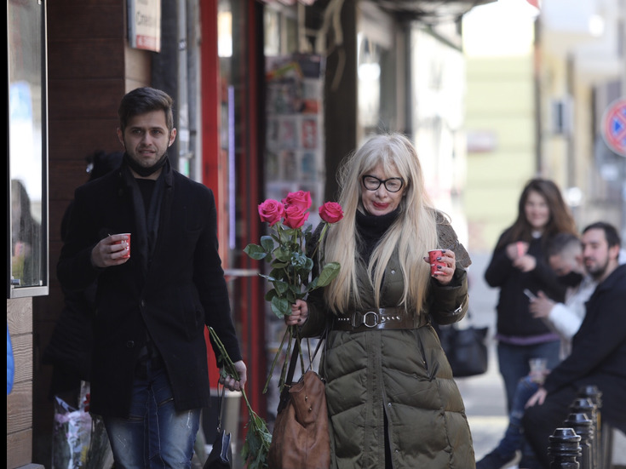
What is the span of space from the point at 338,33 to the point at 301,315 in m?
12.3

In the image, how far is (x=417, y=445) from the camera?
9.00 m

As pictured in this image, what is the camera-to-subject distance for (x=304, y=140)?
19736 mm

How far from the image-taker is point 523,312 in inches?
657

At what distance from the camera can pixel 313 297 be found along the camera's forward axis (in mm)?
9477

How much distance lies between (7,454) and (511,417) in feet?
21.1

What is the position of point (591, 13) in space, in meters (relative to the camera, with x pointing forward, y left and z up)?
(56.61, -6.46, 5.14)

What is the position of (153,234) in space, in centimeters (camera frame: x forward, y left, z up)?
(918, 60, 0)

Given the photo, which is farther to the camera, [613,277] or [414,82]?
[414,82]

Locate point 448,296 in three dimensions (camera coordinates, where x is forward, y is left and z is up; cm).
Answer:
(914, -51, -23)

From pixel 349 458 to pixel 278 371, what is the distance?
33.3ft

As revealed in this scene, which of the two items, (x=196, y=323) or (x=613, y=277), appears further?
(x=613, y=277)

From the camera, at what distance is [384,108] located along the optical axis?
91.3 feet

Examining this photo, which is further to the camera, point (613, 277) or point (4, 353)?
point (613, 277)

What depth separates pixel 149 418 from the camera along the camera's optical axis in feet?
29.8

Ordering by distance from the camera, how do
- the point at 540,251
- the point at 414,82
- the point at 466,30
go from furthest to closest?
the point at 466,30, the point at 414,82, the point at 540,251

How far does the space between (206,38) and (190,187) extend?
21.9 ft

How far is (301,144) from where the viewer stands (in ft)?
64.7

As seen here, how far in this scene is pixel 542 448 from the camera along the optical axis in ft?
45.8

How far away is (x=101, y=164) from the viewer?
11.2 m

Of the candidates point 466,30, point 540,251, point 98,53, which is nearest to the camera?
point 98,53

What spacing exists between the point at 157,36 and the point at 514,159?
141 ft

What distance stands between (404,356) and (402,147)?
826 mm
